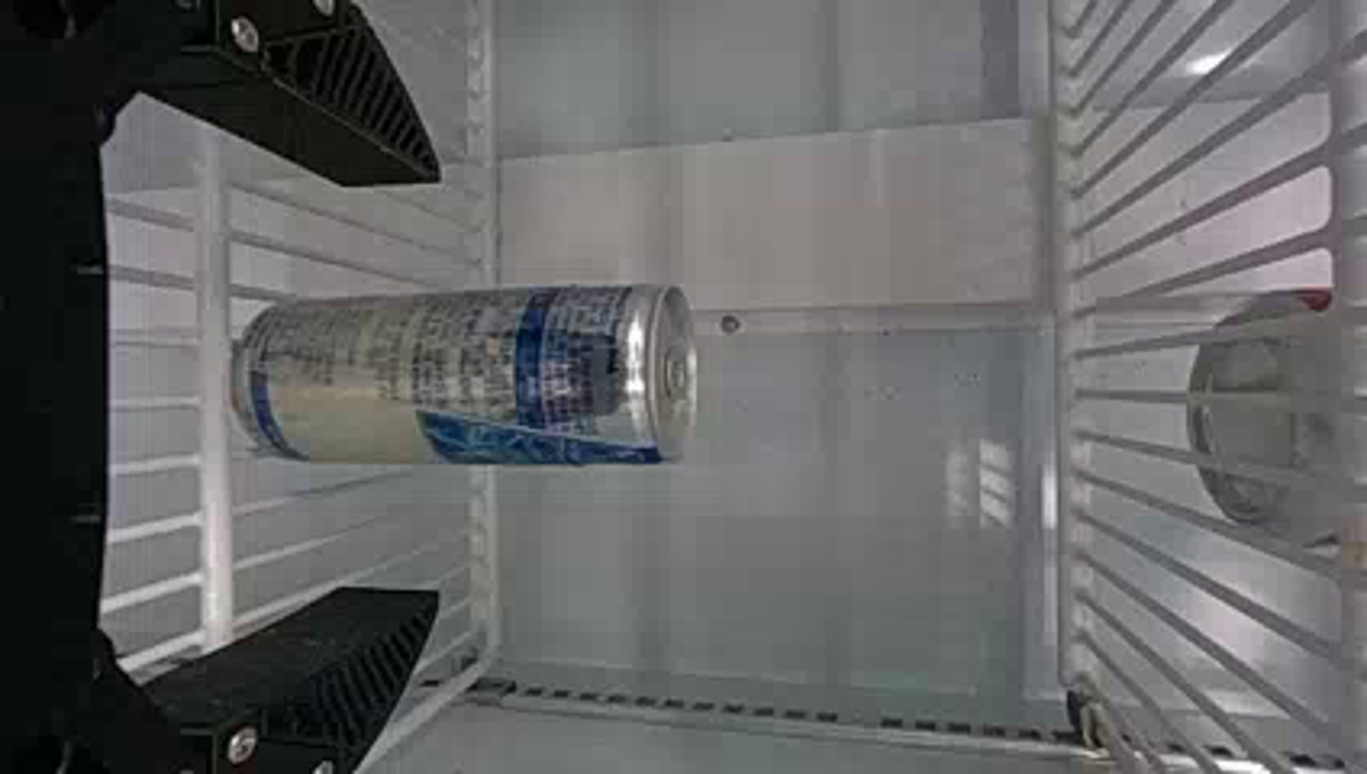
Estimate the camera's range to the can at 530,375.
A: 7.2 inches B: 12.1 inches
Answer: A
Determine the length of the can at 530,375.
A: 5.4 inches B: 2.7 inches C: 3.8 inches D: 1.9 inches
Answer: A
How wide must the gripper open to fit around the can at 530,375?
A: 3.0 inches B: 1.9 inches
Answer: B
